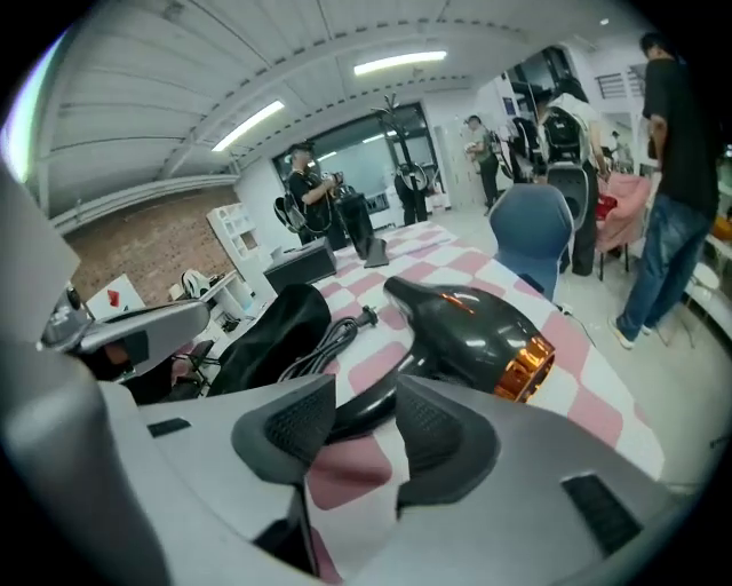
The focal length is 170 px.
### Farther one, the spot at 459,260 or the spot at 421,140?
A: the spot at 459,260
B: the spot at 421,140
B

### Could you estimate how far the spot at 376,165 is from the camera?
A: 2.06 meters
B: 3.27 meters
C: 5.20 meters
B

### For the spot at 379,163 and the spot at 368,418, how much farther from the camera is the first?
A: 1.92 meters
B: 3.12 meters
B

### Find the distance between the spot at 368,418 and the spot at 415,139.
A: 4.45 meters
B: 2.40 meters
A

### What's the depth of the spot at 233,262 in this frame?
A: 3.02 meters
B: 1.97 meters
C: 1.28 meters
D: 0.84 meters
A

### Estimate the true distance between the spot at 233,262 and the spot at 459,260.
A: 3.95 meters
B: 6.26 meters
A

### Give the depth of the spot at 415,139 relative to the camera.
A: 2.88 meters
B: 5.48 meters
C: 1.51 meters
A

